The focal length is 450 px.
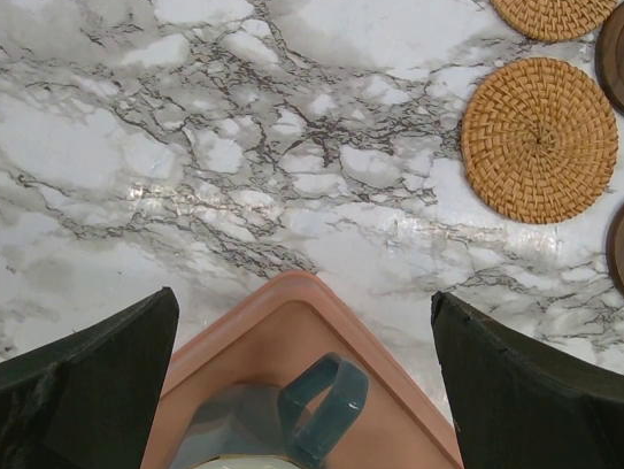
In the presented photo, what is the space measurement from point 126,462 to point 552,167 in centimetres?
28.7

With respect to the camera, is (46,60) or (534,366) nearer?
(534,366)

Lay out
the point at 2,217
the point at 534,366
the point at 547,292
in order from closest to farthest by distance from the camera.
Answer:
the point at 534,366 < the point at 2,217 < the point at 547,292

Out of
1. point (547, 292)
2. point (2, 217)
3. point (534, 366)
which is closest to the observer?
point (534, 366)

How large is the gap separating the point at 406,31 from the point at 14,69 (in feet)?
0.784

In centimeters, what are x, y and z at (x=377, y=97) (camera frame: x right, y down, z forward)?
(4.1, -8.7, 28.6)

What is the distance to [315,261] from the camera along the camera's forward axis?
0.283 metres

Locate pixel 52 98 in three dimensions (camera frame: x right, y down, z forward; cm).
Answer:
(-15.5, -8.1, 27.3)

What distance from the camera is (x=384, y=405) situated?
27.0cm

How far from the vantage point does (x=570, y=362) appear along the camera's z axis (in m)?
0.086

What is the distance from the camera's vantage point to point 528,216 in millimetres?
288

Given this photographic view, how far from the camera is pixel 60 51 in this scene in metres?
0.273

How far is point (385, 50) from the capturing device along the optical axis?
0.938ft

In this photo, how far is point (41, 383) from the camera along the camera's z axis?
0.080 m

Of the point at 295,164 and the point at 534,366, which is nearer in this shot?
the point at 534,366

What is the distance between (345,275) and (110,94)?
0.180 m

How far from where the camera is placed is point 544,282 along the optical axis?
29.3 centimetres

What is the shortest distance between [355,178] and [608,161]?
0.169 metres

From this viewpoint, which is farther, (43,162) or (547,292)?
(547,292)

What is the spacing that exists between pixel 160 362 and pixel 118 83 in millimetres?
204

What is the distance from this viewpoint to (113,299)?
0.902 feet

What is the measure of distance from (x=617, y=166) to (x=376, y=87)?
0.564ft

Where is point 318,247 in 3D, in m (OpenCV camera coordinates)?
(0.004, 0.008, 0.283)
